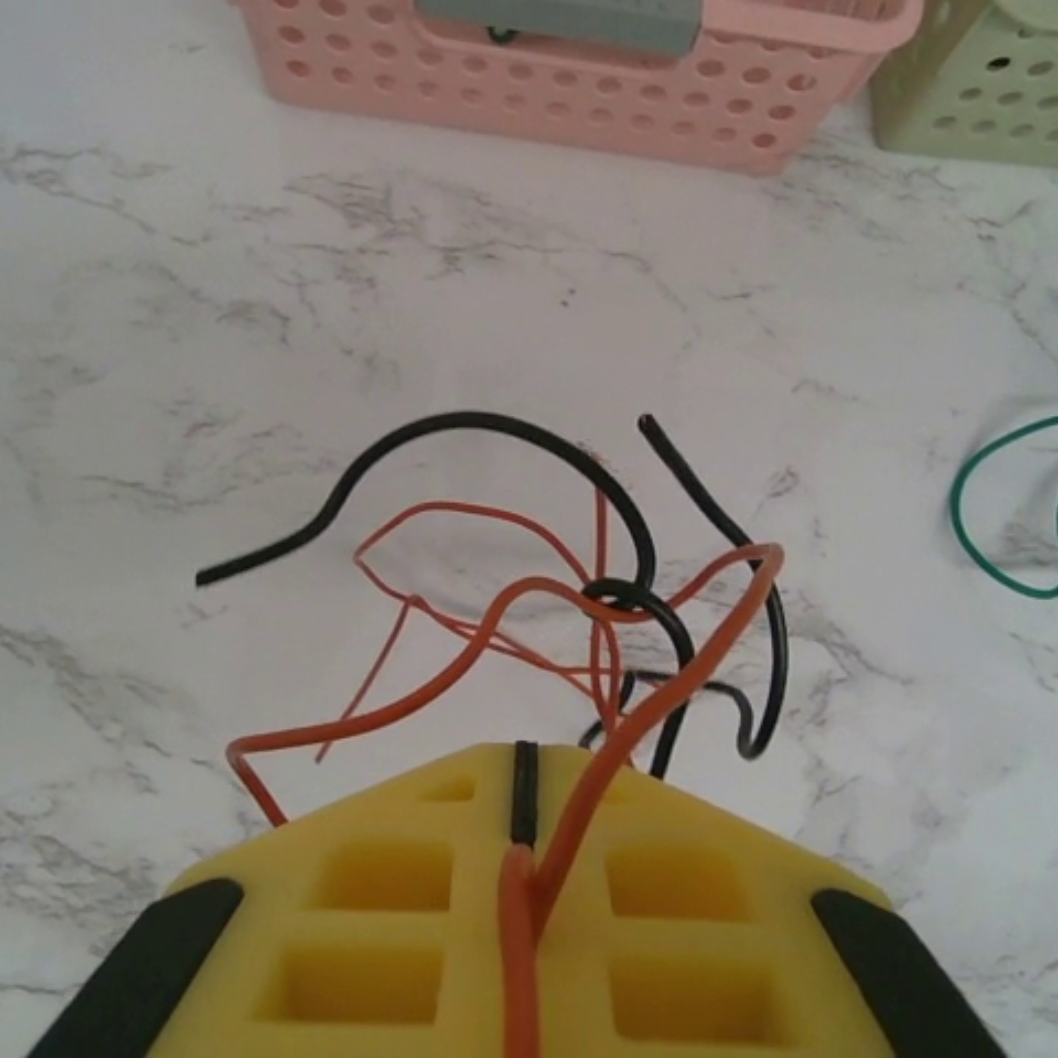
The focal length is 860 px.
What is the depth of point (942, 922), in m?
0.270
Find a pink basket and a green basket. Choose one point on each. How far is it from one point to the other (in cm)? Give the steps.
Pink basket: pixel (735, 104), depth: about 28.5 cm
Green basket: pixel (1039, 82), depth: about 28.3 cm
Difference across the image: about 10.1 cm
Depth difference = 28.5 - 28.3 = 0.2 cm
Straight-line distance = sqrt(difference across the image^2 + depth difference^2) = sqrt(10.1^2 + 0.2^2) = 10.1 cm
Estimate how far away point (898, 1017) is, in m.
0.051
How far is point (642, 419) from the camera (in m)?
0.297
